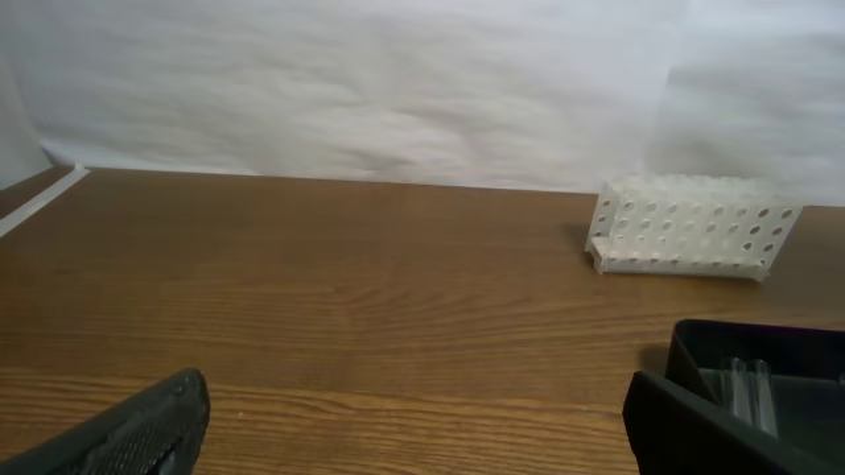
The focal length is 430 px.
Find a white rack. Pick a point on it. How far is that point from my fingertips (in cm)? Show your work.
Where the fingertips would meet: at (414, 396), depth ≈ 9.6 cm
White rack: at (679, 224), depth ≈ 43.5 cm
Forward = object depth - fingertip depth = 43.5 - 9.6 = 33.9 cm
Right of the fingertips ≈ 27.2 cm
Down from the fingertips ≈ -5.0 cm
Total distance = √(forward² + right² + down²) = √(33.9² + 27.2² + (-5.0)²) = 43.7 cm
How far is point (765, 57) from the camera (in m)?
0.532
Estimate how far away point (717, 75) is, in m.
0.546
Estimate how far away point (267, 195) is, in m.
0.591
